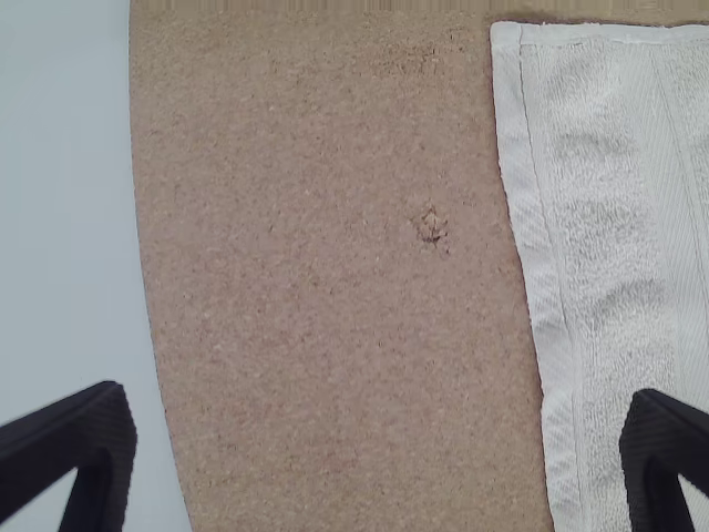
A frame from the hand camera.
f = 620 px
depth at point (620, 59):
0.239 m
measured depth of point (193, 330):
0.237 m
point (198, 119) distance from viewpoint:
0.243 m
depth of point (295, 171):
0.240 m
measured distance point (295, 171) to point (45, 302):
0.131 m
